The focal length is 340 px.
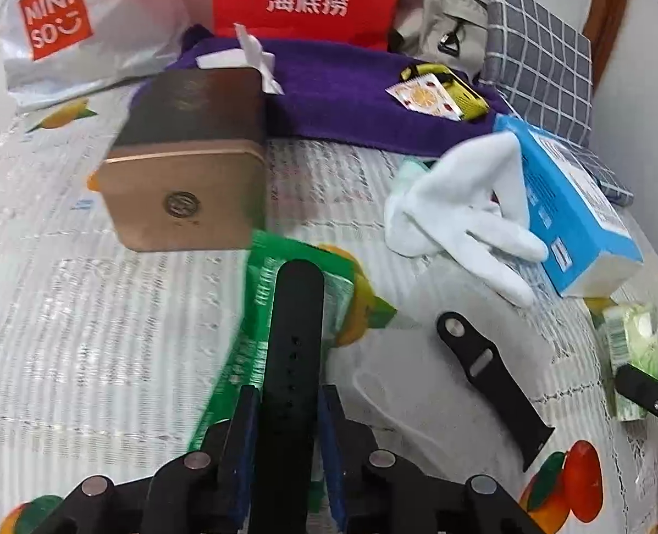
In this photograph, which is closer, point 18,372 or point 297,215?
point 18,372

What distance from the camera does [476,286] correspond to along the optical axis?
0.632 ft

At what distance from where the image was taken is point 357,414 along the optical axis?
0.133m

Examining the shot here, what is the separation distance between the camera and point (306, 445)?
10.1 cm

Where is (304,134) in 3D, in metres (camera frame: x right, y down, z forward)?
(-0.017, -0.106, 0.254)

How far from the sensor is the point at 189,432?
0.378ft

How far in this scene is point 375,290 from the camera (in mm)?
178

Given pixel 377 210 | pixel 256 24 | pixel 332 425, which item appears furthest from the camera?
pixel 256 24

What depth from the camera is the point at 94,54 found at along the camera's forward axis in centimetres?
24.6

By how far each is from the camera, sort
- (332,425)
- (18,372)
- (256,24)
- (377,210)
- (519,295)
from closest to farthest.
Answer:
(332,425), (18,372), (519,295), (377,210), (256,24)

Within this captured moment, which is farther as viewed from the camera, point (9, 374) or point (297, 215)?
point (297, 215)

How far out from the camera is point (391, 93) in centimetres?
32.0

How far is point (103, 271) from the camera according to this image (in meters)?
0.154

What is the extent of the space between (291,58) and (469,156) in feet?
0.974

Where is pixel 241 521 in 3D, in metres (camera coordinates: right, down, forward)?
(-0.018, 0.054, 0.056)

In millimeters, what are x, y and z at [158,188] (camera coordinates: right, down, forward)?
(-76, -38, 138)

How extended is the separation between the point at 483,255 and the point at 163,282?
180 mm

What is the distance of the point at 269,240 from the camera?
161mm

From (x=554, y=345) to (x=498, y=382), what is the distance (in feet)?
0.216

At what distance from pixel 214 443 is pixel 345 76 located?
16.00 inches

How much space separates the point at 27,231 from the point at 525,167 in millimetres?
373

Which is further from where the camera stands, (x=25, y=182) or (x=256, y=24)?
(x=256, y=24)

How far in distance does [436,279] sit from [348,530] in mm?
153
